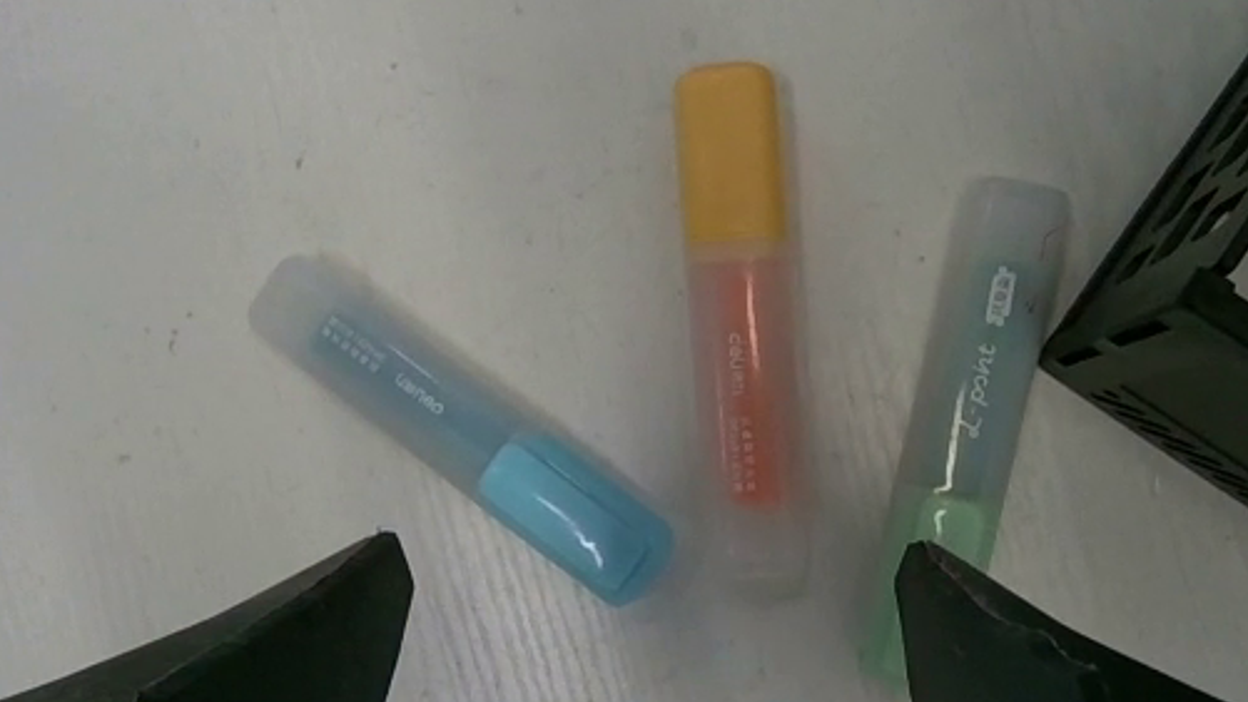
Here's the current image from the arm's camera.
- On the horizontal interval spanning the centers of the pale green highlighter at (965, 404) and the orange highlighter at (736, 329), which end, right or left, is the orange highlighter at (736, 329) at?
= left
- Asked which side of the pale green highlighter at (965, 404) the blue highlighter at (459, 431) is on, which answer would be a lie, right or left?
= right
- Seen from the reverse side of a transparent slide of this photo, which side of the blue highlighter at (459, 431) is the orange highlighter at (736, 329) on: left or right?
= left
